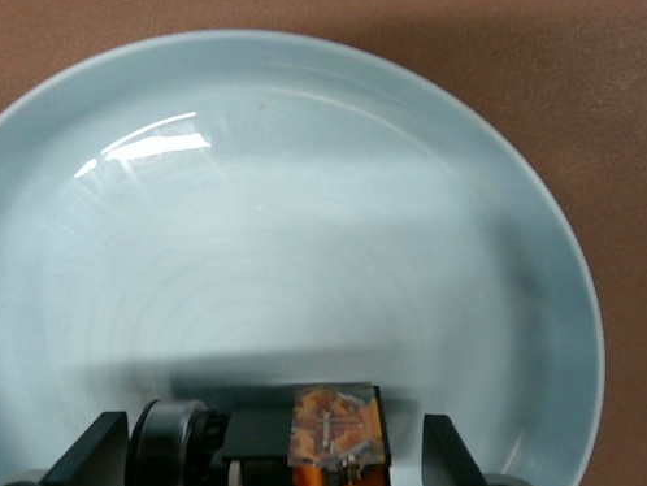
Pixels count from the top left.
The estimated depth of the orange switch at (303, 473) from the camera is 12.0 centimetres.
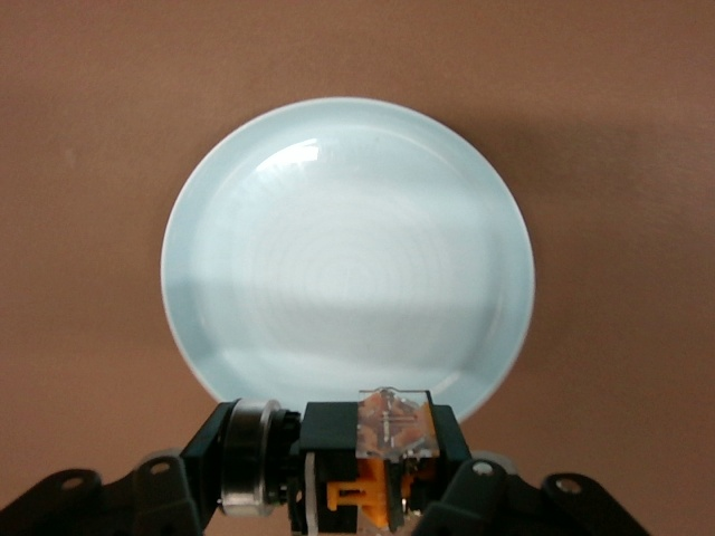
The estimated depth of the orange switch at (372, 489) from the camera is 12.0 centimetres.
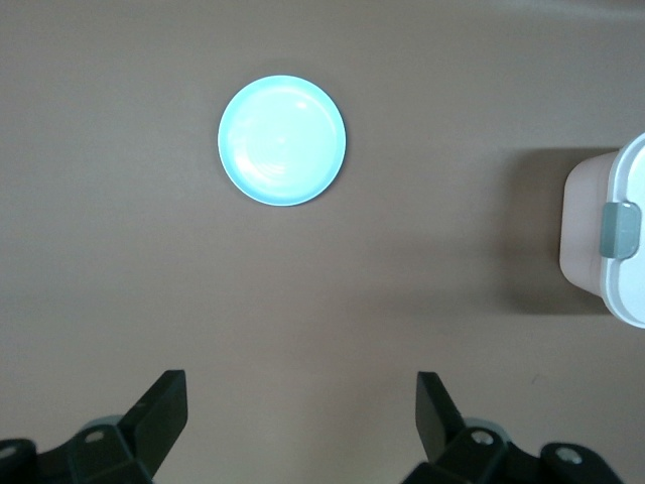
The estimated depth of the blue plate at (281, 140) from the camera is 57.7 centimetres.
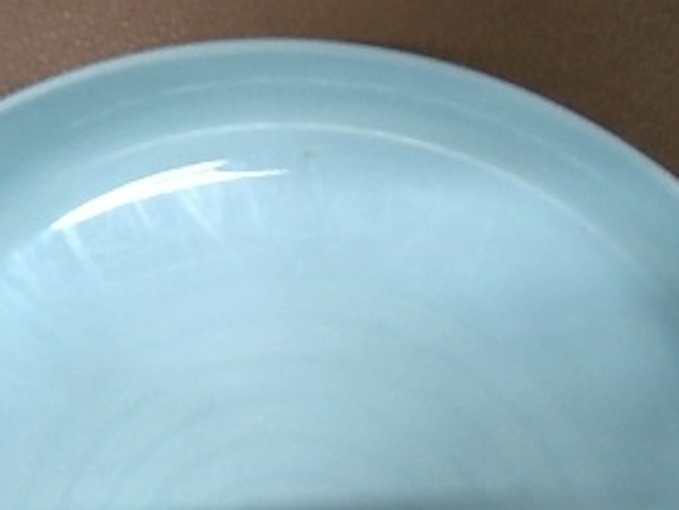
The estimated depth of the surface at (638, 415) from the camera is 14.6 centimetres.
